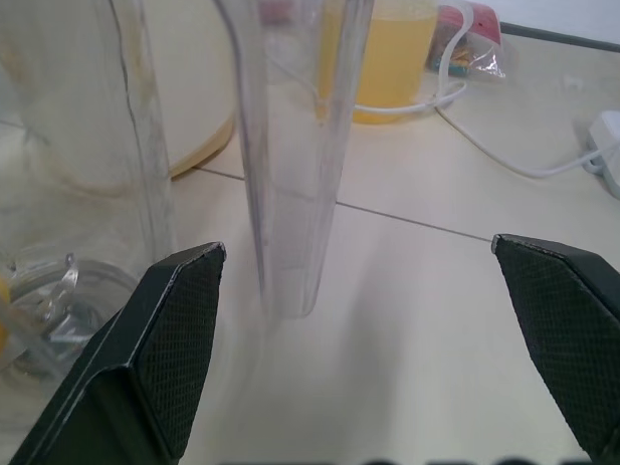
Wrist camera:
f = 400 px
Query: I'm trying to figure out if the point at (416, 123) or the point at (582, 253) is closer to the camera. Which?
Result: point at (582, 253)
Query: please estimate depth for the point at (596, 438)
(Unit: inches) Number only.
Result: 2.5
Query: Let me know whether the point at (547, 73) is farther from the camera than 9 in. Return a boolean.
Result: True
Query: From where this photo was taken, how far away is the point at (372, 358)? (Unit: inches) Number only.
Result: 7.1
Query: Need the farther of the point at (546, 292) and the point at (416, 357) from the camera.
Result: point at (416, 357)
